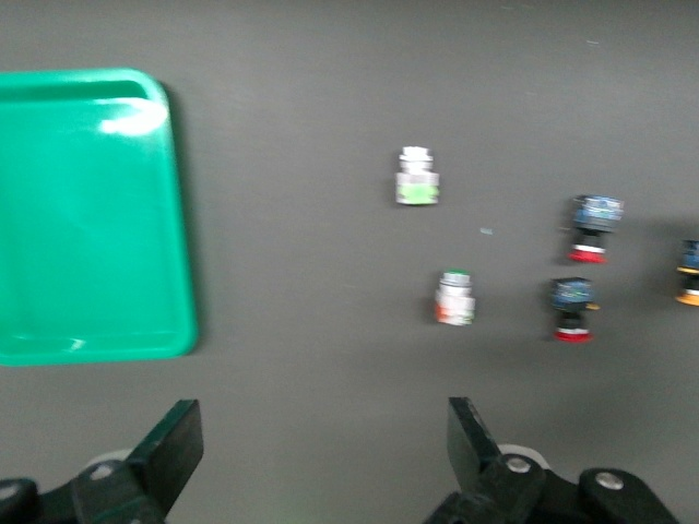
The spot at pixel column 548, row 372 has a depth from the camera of 0.55 m.
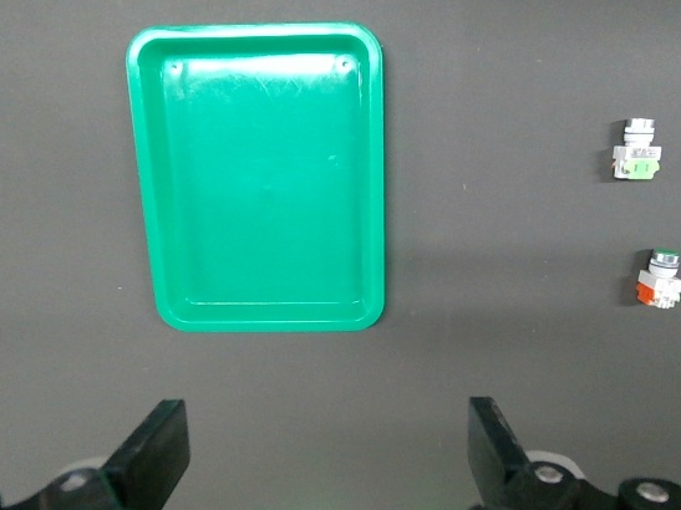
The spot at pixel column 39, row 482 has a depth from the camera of 0.68 m.
